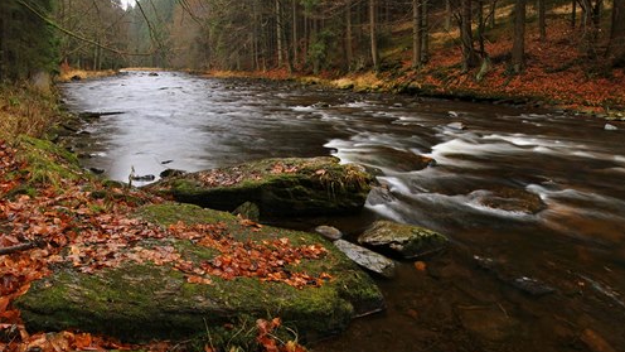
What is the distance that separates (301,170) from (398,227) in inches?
78.2

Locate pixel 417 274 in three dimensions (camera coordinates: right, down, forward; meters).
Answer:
(1.23, 1.15, 5.38)

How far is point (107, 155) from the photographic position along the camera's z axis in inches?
457

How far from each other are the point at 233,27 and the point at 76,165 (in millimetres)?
44693

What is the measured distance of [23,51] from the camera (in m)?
20.7

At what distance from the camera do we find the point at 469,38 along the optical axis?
82.3ft

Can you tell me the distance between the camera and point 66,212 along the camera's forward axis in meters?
5.12

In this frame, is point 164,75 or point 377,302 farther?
point 164,75

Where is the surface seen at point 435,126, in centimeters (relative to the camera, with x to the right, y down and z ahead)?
(416, -166, 1568)

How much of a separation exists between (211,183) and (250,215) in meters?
1.18

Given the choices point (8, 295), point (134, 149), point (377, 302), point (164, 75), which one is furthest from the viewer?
point (164, 75)

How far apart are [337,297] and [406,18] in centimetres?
2557

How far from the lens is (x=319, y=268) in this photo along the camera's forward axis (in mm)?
4835

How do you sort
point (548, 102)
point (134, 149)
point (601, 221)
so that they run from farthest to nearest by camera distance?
point (548, 102)
point (134, 149)
point (601, 221)

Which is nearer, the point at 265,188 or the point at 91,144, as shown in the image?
the point at 265,188

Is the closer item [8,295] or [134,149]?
[8,295]

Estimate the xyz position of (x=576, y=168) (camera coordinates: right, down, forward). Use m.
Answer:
(5.89, -0.17, 10.10)

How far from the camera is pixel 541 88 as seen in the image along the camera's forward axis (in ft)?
66.8

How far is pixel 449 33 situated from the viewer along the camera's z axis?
33721mm

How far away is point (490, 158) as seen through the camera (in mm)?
11147

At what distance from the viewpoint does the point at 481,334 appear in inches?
166

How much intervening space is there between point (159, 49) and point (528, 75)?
18293 millimetres

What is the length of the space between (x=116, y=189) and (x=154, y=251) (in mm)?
2603
